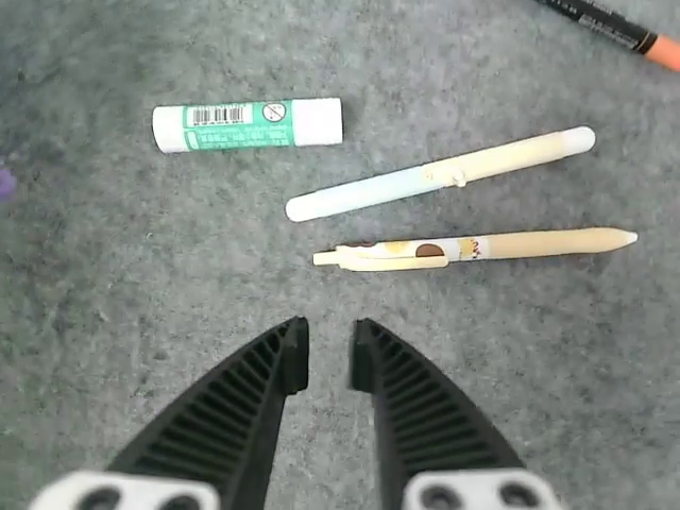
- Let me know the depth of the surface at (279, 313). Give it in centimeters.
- It's 22.3 cm away.
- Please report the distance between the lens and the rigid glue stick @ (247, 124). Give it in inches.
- Depth: 8.4 in.
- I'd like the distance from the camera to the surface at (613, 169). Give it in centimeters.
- I'd say 21.8 cm.
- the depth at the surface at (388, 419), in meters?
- Depth: 0.096 m.
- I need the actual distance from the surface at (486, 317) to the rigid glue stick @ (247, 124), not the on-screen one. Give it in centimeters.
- Approximately 13.7 cm.
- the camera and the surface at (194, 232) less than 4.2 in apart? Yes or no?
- No.
